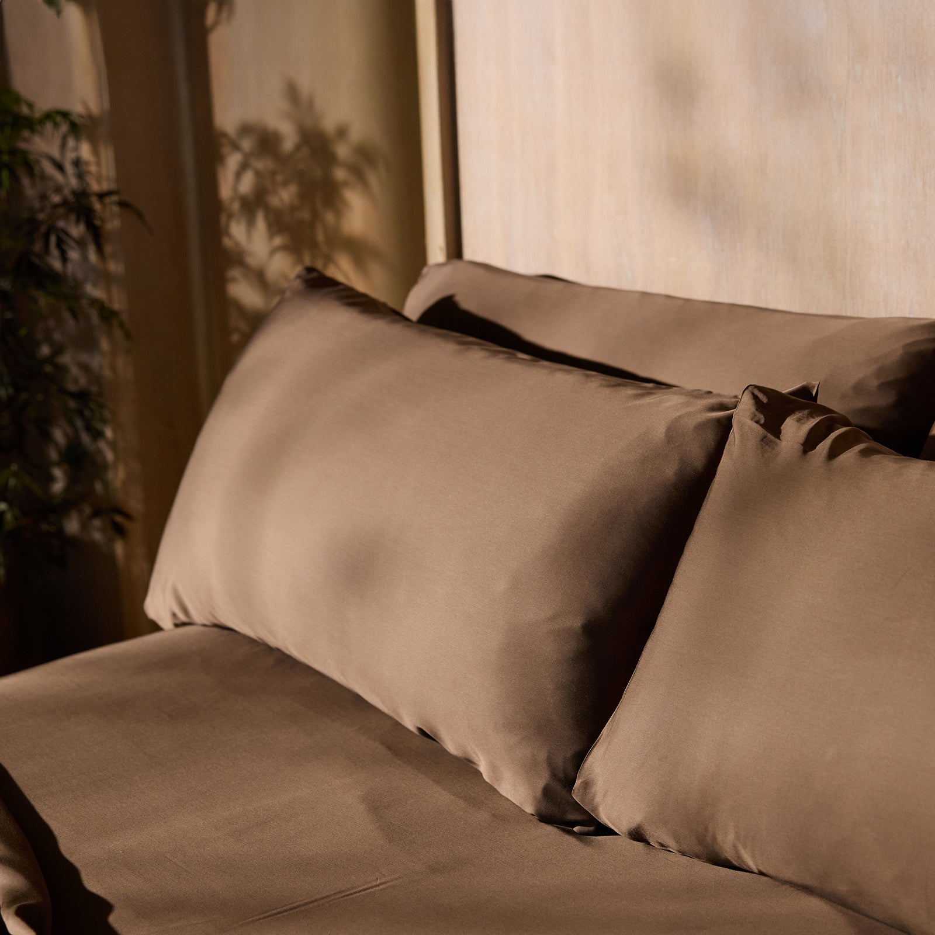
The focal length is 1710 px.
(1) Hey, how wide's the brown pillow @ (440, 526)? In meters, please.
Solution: About 0.60 m.
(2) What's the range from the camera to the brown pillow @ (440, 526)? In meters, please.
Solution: About 2.09 m.
